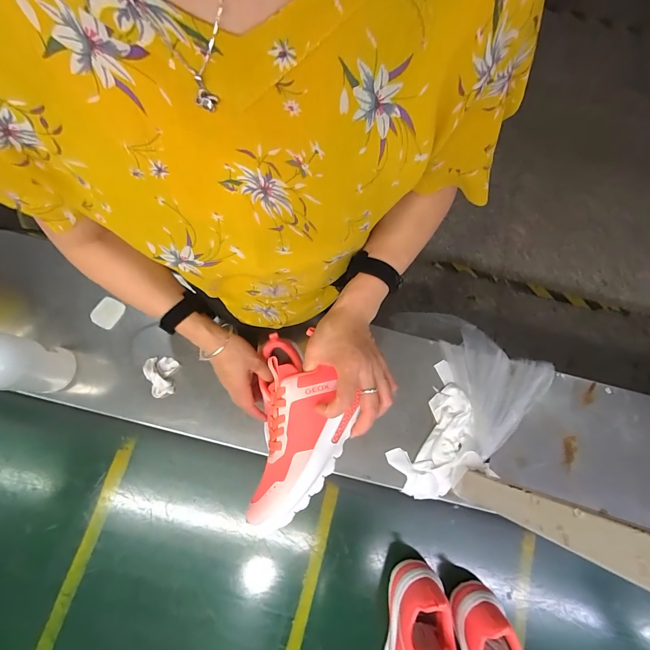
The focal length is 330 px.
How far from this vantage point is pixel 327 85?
194mm

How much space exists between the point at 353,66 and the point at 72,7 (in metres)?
0.138

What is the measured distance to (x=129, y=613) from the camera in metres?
0.514

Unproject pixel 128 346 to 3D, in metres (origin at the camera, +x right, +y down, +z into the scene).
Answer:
(-0.347, 0.038, 0.588)

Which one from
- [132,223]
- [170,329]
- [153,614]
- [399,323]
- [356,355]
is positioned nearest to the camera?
[132,223]

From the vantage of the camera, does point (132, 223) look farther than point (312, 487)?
No

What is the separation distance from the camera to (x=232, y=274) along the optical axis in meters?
0.312

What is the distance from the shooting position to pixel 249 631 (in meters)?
0.517

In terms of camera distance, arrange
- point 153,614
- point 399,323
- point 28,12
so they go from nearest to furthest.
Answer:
point 28,12, point 153,614, point 399,323

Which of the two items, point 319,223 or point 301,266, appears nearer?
point 319,223

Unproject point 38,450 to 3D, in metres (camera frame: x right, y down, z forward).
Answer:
(-0.524, 0.229, 0.608)

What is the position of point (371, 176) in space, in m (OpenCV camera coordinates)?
(0.035, -0.111, 0.250)

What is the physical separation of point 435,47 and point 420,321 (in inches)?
24.81

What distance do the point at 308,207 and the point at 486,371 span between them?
0.491 meters

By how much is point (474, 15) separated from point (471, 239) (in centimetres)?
142.6

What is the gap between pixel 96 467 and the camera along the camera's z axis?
2.079 ft

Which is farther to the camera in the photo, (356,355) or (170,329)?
(170,329)

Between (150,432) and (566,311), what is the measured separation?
1.577 m

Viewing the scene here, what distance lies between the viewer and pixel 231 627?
0.515m

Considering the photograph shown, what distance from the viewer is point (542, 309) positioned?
4.632ft

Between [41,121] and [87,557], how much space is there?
2.051 ft

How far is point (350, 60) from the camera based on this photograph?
186 mm

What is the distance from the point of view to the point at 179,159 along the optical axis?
0.219 metres
